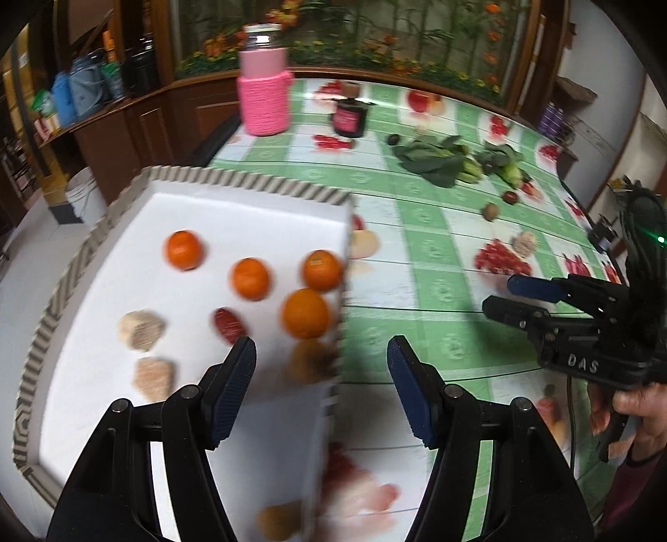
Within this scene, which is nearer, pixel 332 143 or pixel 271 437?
pixel 271 437

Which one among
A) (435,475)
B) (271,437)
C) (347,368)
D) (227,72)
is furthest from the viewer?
(227,72)

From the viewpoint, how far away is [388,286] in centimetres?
20.9

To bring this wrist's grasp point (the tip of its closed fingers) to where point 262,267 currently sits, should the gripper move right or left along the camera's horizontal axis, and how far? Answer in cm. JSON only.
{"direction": "left", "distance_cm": 4.1}

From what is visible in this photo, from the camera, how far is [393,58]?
2.784 ft

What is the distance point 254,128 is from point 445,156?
0.954 ft

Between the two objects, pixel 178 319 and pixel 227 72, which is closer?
pixel 178 319

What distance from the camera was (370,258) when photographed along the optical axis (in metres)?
0.224

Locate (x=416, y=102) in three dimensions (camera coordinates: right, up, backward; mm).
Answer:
(198, 357, -423)

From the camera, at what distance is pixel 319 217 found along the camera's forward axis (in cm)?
24.0

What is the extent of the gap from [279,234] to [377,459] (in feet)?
0.637

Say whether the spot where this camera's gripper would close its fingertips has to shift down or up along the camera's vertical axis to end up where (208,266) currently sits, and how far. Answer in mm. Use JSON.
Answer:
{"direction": "up", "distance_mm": 41}

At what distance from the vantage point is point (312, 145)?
0.344m

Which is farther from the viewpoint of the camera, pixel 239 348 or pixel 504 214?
pixel 504 214

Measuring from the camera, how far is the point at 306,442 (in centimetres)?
13.1

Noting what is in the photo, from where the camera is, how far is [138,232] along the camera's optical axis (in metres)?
0.205

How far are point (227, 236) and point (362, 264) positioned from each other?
0.399ft

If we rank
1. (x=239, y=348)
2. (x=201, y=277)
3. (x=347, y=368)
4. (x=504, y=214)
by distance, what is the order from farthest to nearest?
(x=504, y=214), (x=201, y=277), (x=347, y=368), (x=239, y=348)

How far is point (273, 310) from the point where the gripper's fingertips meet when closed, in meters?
0.062

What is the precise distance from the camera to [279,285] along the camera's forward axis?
0.195 metres

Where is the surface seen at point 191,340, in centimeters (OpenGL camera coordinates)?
(-9.1, -4.7, -16.0)

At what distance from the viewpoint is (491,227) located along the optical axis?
267 millimetres

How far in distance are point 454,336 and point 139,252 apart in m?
0.283

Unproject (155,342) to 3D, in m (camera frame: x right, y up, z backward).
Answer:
(-0.119, -0.049, -0.153)

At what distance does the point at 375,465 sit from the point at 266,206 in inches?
9.18

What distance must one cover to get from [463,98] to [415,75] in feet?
0.856

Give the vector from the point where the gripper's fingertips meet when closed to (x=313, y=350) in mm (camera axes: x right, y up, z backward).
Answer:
(-5, -10, -16)
